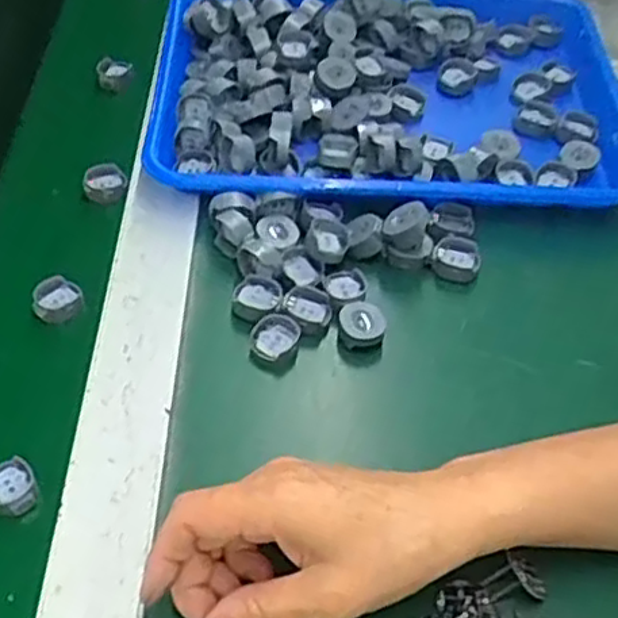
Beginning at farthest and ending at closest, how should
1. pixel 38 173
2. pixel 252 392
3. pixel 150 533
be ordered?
pixel 38 173 → pixel 252 392 → pixel 150 533

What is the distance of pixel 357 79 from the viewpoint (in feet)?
1.97

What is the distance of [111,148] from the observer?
1.965 feet

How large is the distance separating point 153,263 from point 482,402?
214mm

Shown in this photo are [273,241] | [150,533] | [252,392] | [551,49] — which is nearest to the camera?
[150,533]

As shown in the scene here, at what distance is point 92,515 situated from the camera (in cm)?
41.0

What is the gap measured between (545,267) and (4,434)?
34.7 centimetres

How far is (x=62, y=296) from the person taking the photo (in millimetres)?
504

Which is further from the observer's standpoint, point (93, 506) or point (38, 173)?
point (38, 173)

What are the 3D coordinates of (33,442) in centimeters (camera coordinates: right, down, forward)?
(-14.6, 7.1, 43.7)

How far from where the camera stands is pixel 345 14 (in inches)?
25.18

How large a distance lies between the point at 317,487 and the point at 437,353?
0.16 metres

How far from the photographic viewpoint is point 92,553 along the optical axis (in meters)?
0.40

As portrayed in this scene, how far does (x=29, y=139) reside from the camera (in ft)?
1.99

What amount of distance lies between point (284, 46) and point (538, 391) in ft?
1.00

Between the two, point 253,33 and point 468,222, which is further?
point 253,33

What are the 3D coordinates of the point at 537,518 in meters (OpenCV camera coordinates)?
(0.097, 0.089, 0.362)

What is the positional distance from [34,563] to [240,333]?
0.549 feet

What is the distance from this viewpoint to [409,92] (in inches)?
24.34

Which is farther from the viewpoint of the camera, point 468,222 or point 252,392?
point 468,222

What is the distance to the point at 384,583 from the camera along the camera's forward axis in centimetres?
34.3

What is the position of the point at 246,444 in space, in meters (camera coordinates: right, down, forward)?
(-0.033, 0.071, 0.442)

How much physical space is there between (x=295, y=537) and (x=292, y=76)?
0.37m
